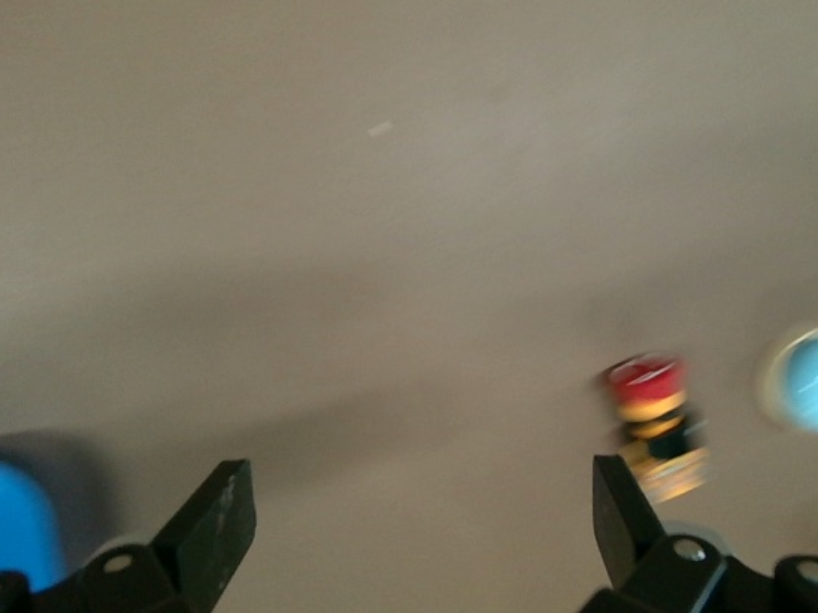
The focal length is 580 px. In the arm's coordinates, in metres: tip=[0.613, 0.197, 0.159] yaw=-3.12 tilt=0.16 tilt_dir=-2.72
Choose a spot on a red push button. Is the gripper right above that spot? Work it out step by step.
Red push button: pixel (650, 412)
Going straight down, the gripper lands at: (396, 348)
Offset right in the image ≈ 0.141 m
Offset up in the image ≈ -0.039 m
Image right, in the arm's axes = (cos(yaw), sin(yaw)) = (cos(-3.12), sin(-3.12)) = (-1.000, -0.022)
Image up, in the arm's axes = (-sin(yaw), cos(yaw)) = (0.022, -1.000)
Move = offset right × image right + offset up × image up = 0.141 × (-1.000, -0.022) + (-0.039) × (0.022, -1.000) = (-0.142, 0.036) m
Target = tip + move = (0.613, 0.197) + (-0.142, 0.036) = (0.471, 0.233) m
Distance to move = √((-0.142)² + 0.036²) = 0.146 m
Lined up (within 0.02 m)? 0.146 ≥ 0.02, so no
